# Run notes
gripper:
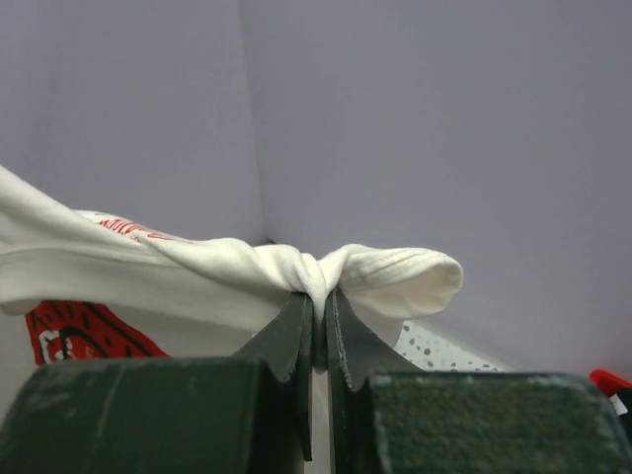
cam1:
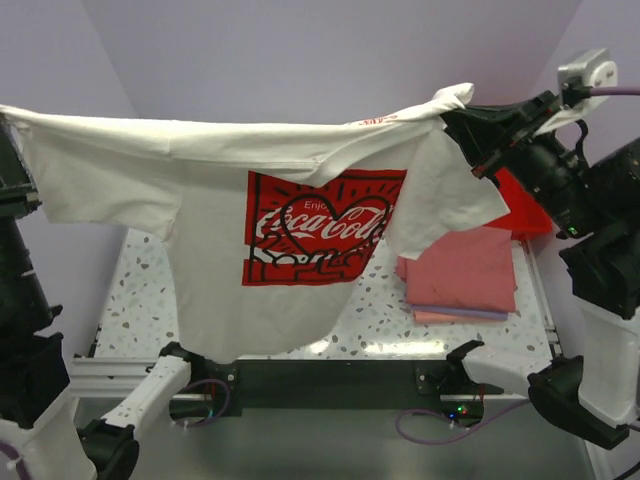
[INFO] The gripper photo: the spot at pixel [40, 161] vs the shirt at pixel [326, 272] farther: spot at pixel [40, 161]
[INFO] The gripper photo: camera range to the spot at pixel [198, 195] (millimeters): 986
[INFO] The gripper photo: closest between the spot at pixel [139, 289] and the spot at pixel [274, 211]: spot at pixel [139, 289]
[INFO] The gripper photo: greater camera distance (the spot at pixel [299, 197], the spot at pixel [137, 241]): spot at pixel [299, 197]
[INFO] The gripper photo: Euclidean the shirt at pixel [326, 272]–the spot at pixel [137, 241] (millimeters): 84
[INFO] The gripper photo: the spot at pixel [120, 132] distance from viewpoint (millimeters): 778
